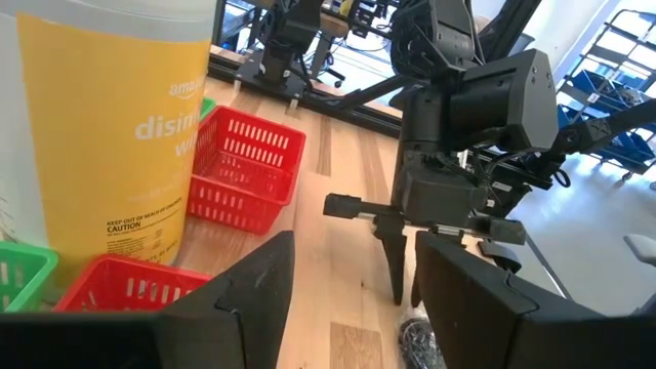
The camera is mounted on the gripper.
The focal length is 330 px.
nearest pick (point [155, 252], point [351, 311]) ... point [155, 252]
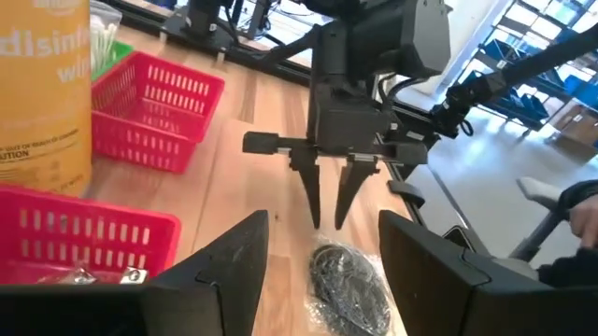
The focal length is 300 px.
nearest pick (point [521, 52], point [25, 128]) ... point [25, 128]
